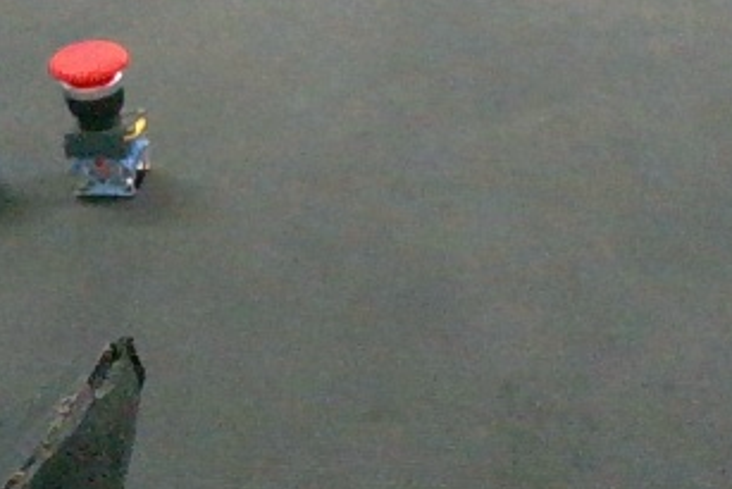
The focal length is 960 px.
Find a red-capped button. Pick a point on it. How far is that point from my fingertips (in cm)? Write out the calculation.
Where the fingertips would meet: at (518, 365), depth ≈ 10.1 cm
Red-capped button: at (84, 65), depth ≈ 47.6 cm
Ahead = object depth − fingertip depth = 47.6 − 10.1 = 37.5 cm
Right of the fingertips ≈ -18.2 cm
Down from the fingertips ≈ -6.4 cm
Straight-line distance = √(ahead² + right² + down²) = √(37.5² + (-18.2)² + (-6.4)²) = 42.2 cm
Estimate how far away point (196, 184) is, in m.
0.524
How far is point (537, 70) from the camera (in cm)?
66.4
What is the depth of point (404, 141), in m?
0.574
